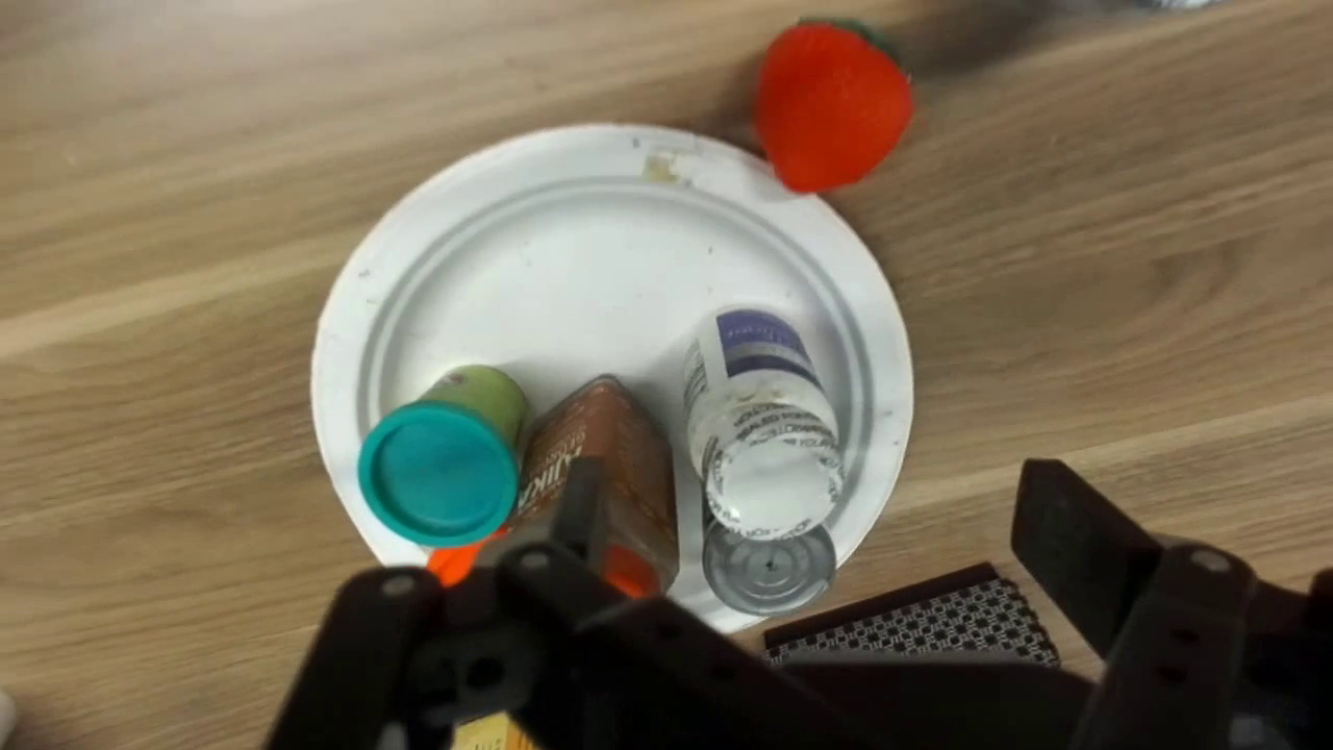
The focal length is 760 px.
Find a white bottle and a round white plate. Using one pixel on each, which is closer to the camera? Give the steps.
White bottle: at (761, 423), depth ≈ 21.4 cm
Round white plate: at (548, 267), depth ≈ 27.1 cm
Comparison: 21.4 < 27.1
Closer: white bottle
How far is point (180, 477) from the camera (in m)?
0.309
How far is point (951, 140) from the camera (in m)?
0.256
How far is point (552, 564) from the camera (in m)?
0.114
